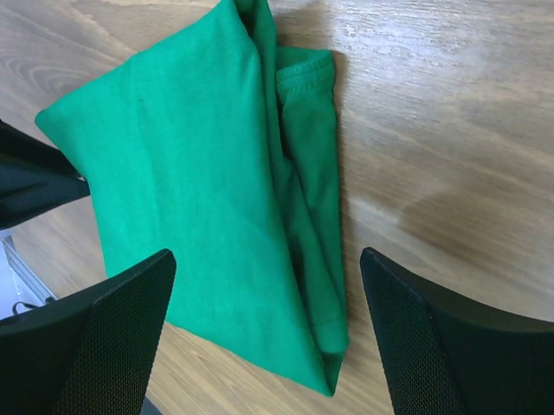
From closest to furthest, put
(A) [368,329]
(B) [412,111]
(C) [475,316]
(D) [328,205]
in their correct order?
(C) [475,316], (B) [412,111], (D) [328,205], (A) [368,329]

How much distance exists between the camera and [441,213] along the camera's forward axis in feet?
0.49

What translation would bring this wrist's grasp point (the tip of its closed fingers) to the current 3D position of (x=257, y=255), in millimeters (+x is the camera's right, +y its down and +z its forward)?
(-5, 4, 27)

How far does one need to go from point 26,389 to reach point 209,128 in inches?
5.26

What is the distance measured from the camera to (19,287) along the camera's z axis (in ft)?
2.46

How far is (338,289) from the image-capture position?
183 millimetres

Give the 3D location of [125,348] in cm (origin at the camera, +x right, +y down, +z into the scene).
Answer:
(-4.6, 4.2, 10.1)

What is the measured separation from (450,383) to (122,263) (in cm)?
26.7

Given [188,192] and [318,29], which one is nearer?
[318,29]

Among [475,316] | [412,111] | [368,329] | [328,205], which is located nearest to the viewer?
[475,316]

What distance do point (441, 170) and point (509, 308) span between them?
0.07m

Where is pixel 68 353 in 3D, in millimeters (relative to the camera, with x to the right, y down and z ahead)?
(-47, 32, 75)

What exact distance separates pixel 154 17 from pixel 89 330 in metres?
0.20

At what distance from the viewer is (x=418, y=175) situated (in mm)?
149

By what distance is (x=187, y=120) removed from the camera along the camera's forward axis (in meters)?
0.18

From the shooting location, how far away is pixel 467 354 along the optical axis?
64 mm

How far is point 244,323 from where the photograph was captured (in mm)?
203

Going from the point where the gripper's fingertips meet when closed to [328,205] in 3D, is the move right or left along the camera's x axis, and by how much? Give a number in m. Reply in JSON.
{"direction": "right", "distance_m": 0.031}

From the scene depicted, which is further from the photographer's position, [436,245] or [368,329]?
[368,329]

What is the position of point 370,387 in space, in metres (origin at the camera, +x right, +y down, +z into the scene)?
(0.056, 0.110, 0.208)

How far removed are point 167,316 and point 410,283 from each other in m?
0.20

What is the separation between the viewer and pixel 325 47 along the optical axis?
0.15 metres

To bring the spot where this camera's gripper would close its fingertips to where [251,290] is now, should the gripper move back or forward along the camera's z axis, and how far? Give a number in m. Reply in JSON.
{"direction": "forward", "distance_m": 0.040}

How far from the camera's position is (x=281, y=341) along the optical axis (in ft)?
0.62

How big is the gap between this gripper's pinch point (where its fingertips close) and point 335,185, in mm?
51

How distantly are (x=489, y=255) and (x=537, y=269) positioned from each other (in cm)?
1.7
